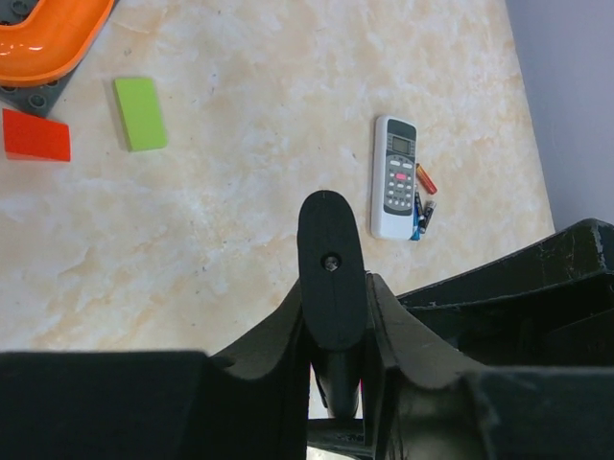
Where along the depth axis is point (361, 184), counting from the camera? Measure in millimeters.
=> 439 millimeters.
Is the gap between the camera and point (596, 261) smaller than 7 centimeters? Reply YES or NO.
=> NO.
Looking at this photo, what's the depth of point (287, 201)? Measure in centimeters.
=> 39 centimeters.
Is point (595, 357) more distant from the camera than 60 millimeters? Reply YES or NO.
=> YES.
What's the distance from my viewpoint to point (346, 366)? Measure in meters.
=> 0.10 meters.
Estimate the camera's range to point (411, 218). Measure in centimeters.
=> 46 centimeters.
